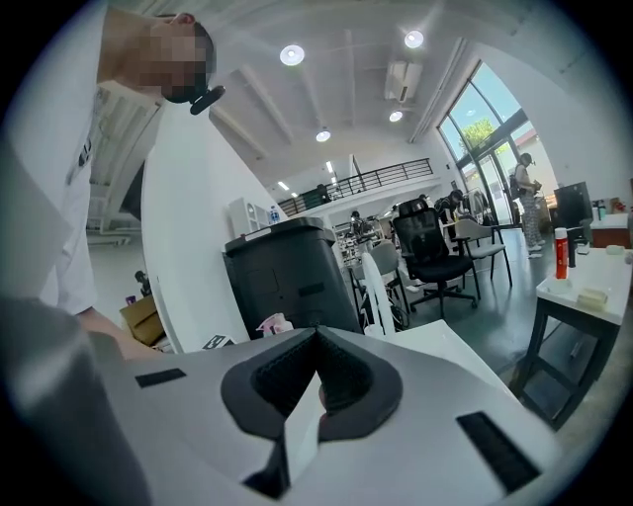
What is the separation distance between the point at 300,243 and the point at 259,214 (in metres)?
1.888

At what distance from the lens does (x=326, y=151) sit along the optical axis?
5.277m

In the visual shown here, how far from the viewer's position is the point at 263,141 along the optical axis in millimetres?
4778

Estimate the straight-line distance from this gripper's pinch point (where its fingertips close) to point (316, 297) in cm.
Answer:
56.1

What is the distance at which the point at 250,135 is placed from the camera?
4.317 m

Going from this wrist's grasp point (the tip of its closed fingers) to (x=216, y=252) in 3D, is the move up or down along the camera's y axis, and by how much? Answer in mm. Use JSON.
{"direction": "up", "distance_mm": 61}

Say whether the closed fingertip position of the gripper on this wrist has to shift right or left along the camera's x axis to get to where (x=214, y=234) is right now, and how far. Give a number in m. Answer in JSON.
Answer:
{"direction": "left", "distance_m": 0.482}

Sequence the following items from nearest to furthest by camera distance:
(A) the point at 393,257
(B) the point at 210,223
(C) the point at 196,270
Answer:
(C) the point at 196,270 → (B) the point at 210,223 → (A) the point at 393,257

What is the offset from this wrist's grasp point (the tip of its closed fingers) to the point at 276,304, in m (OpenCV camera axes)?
(-0.189, 0.183, 0.557)

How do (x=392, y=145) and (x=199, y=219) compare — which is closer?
(x=199, y=219)

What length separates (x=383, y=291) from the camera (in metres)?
0.208

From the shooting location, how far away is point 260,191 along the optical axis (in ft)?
9.777

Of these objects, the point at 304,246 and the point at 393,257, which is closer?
the point at 304,246

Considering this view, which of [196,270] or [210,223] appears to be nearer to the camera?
[196,270]

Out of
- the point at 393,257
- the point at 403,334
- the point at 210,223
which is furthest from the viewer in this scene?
the point at 393,257

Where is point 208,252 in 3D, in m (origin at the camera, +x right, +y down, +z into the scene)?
(-0.480, -0.008, 0.566)

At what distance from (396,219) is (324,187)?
4.666m

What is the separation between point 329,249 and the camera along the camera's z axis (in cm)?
72.2

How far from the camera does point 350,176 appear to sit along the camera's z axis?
5847 mm

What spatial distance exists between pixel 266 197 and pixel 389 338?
3556 millimetres

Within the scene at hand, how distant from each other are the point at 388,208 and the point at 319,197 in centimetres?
298.0

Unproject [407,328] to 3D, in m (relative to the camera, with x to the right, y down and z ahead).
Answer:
(0.711, 0.592, 1.014)

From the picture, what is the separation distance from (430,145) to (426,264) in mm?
6300

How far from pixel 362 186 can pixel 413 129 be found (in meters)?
3.423

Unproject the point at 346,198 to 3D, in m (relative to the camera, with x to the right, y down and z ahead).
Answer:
(1.076, -2.150, 5.465)

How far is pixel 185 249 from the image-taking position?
46.9 centimetres

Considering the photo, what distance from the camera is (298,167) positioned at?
220.08 inches
